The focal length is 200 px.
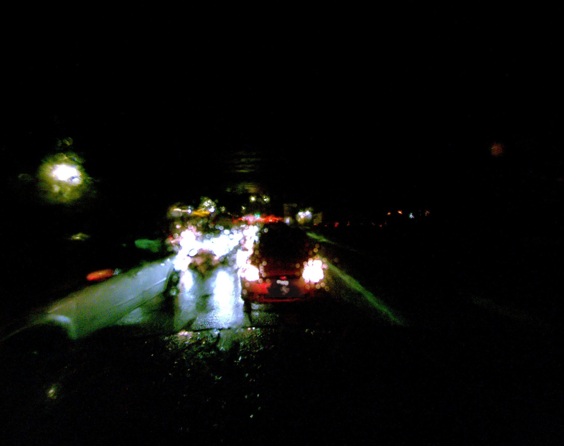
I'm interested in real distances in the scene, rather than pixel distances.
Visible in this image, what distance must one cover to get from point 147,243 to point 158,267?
22.5 inches

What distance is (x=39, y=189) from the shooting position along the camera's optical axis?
32.0ft

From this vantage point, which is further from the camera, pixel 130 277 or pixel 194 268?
pixel 194 268

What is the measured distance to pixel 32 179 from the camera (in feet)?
31.1

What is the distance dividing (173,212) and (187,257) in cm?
1678

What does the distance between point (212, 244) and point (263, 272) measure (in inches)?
208

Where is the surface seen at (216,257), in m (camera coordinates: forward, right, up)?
(8.27, -2.77, -1.34)

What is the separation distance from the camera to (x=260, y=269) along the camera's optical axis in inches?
149

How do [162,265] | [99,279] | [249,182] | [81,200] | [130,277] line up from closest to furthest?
[99,279], [130,277], [162,265], [81,200], [249,182]

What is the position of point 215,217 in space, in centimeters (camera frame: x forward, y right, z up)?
(1731, -588, 72)

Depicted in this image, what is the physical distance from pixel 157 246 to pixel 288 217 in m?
45.8

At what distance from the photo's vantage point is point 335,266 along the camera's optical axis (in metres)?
6.73

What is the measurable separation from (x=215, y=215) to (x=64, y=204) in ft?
28.7

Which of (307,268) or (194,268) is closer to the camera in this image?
(307,268)

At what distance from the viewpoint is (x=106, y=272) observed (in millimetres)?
2648

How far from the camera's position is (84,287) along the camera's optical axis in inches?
94.0

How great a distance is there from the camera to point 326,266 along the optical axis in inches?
277

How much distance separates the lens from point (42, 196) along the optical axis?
9915 mm

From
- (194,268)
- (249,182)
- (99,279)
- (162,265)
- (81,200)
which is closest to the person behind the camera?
(99,279)

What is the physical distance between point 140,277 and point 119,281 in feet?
1.44

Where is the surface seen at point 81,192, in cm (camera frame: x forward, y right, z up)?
(1187, -1210, 198)

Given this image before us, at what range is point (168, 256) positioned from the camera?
4.38 metres
